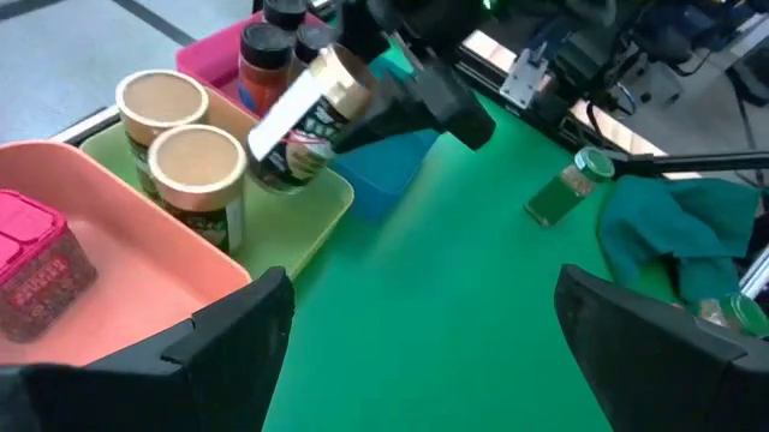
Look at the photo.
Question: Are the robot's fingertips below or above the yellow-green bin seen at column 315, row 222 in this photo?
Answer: Below

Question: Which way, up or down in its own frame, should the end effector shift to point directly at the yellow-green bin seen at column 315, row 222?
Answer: Down

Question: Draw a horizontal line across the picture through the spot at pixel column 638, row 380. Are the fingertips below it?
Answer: No

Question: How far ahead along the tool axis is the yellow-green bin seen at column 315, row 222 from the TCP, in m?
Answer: 0.269 m

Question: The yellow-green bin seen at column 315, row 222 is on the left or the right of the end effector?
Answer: Left

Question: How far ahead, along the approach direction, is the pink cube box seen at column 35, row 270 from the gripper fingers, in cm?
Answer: 11.1 cm

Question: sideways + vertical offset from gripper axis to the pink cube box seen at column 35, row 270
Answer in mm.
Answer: 224 mm left and 54 mm down

